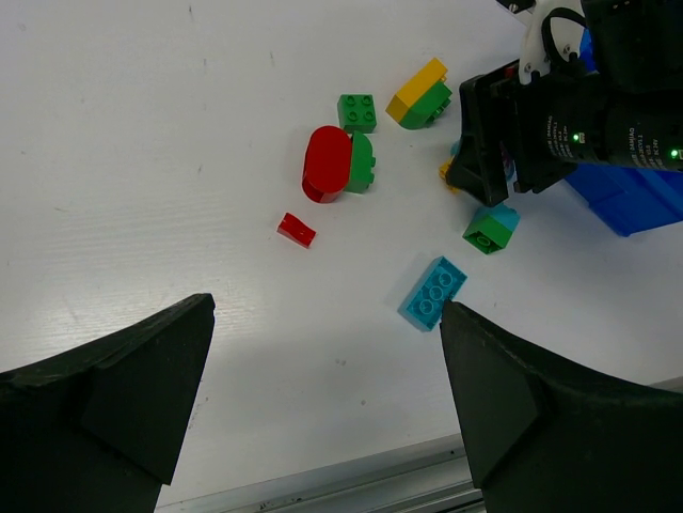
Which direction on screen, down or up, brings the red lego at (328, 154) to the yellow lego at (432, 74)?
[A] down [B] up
[B]

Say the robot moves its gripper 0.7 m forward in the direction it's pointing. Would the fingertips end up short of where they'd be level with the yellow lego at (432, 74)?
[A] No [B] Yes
[A]

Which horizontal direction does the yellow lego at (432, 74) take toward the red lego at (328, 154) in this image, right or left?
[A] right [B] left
[B]

